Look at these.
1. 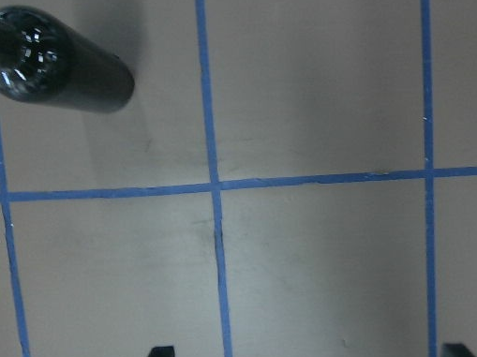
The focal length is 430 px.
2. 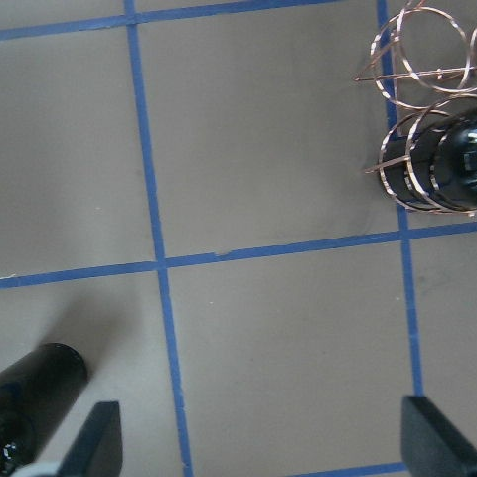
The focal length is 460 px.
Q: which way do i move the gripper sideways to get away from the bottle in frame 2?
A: Left
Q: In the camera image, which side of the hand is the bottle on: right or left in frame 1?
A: Left
